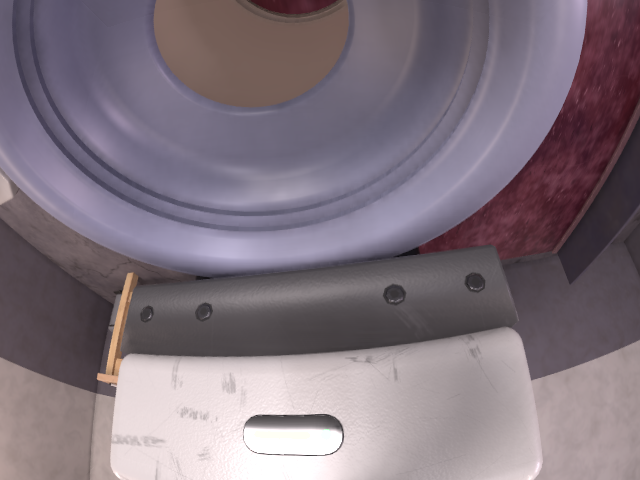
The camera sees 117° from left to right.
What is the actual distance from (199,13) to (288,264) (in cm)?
19.5

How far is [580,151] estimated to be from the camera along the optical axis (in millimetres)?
420

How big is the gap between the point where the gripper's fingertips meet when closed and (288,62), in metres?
0.108

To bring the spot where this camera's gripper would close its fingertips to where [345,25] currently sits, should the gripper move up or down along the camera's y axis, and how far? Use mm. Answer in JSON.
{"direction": "up", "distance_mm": 133}

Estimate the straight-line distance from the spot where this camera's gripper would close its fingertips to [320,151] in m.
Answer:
0.054

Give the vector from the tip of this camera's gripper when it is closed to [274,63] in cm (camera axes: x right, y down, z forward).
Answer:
(-2.7, -8.7, 5.7)

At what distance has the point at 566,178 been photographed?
1.574 feet

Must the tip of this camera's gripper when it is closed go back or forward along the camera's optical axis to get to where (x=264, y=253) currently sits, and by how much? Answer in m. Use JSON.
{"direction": "back", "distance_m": 0.056}

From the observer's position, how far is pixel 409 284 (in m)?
0.064

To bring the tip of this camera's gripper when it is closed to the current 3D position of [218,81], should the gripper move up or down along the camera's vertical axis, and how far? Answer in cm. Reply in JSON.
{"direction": "up", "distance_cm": 5.3}

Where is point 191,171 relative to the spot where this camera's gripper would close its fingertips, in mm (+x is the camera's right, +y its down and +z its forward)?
(-29, 13, -54)

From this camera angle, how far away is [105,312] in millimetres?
2600

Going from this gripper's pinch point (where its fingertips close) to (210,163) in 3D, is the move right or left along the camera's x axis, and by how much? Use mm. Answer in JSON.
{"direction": "left", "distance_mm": 25}

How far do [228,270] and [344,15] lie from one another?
23.9 cm

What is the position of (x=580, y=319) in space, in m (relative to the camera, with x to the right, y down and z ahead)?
(2.061, 0.629, 1.833)

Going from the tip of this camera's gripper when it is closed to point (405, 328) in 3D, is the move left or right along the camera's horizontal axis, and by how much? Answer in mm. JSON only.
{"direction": "right", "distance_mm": 20}

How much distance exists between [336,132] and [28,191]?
72 mm

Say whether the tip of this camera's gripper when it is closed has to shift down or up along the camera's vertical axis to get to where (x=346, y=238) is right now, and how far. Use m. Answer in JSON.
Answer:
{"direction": "down", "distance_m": 0.030}

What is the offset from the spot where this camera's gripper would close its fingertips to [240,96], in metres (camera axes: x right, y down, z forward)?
(-0.037, -0.042, 0.016)

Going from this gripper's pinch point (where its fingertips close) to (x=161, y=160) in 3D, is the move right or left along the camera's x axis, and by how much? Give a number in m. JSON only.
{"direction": "left", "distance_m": 0.036}
